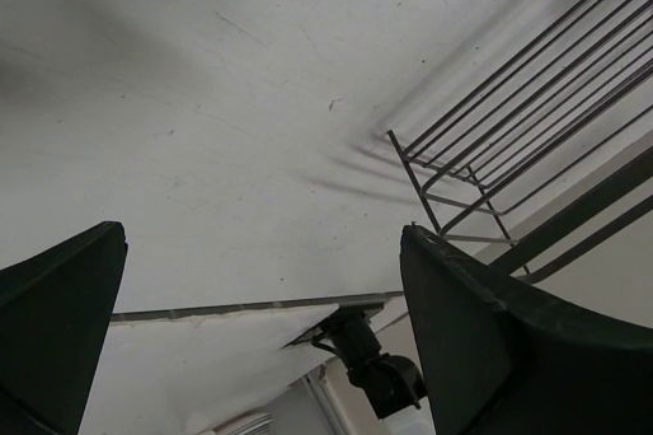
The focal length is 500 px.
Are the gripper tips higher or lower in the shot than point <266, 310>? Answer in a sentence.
The gripper tips are higher in the shot.
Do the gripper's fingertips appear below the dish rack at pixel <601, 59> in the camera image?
Yes.
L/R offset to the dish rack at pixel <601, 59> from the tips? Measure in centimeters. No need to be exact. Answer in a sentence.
I need to move sideways to line up with the dish rack at pixel <601, 59>, and the move is 27 centimeters to the right.
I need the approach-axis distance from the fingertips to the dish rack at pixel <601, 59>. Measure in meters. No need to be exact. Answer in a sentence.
For the fingertips to be even with the dish rack at pixel <601, 59>, the arm must advance 0.25 meters.
